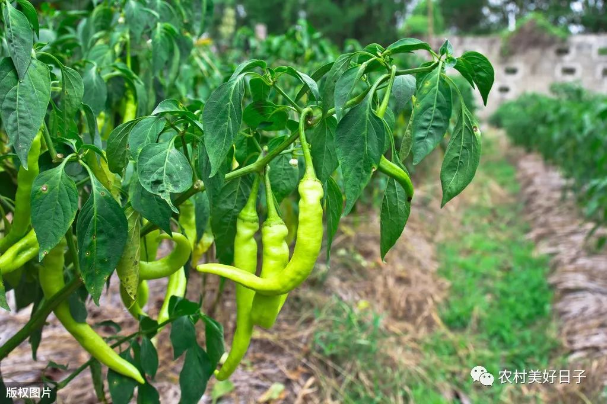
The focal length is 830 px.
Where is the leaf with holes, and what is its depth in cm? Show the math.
Pixel: (100, 237)
Endpoints: (94, 176), (97, 304)
Apparent size = sqrt((97 - 94)^2 + (304 - 176)^2) = 128 px
Real size ≈ 11.3 cm
Distance from the camera = focal length * real size / apparent size = 830 * 11.3 / 128 = 73.3 cm
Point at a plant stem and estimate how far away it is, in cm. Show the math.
Pixel: (305, 143)
Endpoints: (304, 108), (310, 178)
Apparent size = sqrt((310 - 304)^2 + (178 - 108)^2) = 70 px
Real size ≈ 5.9 cm
Distance from the camera = focal length * real size / apparent size = 830 * 5.9 / 70 = 70.0 cm
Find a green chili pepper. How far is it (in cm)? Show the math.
Pixel: (242, 292)
Endpoints: (228, 377), (257, 178)
Apparent size = sqrt((257 - 228)^2 + (377 - 178)^2) = 201 px
Real size ≈ 18.6 cm
Distance from the camera = focal length * real size / apparent size = 830 * 18.6 / 201 = 76.8 cm
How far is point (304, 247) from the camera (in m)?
0.701
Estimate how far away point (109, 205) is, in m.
0.737
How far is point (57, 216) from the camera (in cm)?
72.0
